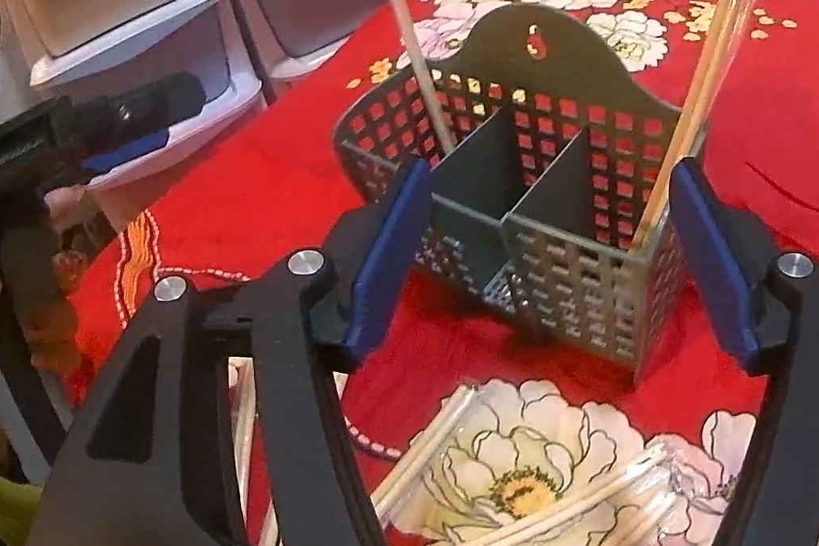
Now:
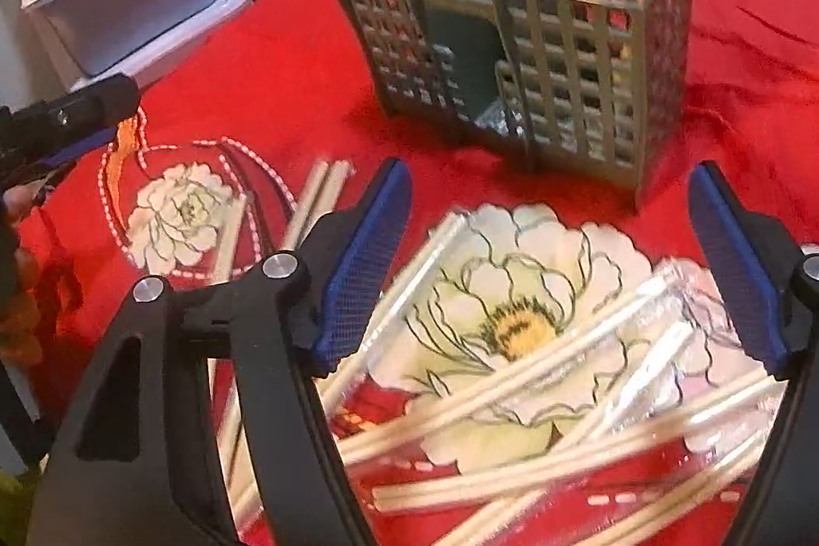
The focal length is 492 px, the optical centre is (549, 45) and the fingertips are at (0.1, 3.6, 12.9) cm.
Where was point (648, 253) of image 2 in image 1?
[642, 429]
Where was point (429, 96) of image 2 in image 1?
[439, 267]
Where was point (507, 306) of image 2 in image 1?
[513, 473]
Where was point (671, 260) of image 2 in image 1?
[662, 437]
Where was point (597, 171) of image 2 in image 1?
[599, 352]
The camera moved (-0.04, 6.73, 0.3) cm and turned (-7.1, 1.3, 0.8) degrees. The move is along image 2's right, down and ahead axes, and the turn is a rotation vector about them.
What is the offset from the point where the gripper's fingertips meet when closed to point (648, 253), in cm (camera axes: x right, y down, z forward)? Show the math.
Same point in image 1: (642, 429)
Lens distortion: too large to triangulate
Estimated depth ≈ 19.4 cm
Right of the camera ≈ 4.2 cm
Down from the camera ≈ 8.9 cm
From the fingertips = (right, down, depth) - fingertips = (4.2, 8.9, 19.4) - (0.1, 3.6, 12.9) = (4.1, 5.3, 6.5) cm
If I closed now, would that point be between the fingertips? no
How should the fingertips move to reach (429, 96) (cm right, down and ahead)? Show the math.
Same point in image 1: (439, 267)
Lens distortion: too large to triangulate
Estimated depth ≈ 26.7 cm
Right of the camera = (x - centre x) × depth / focal length = (429 - 549) × 26.7 / 492 = -6.5 cm
Down from the camera = (y - centre y) × depth / focal length = (96 - 45) × 26.7 / 492 = 2.8 cm
From the fingertips = (right, down, depth) - fingertips = (-6.5, 2.8, 26.7) - (0.1, 3.6, 12.9) = (-6.6, -0.8, 13.8) cm
If I closed now, would that point be between the fingertips? no
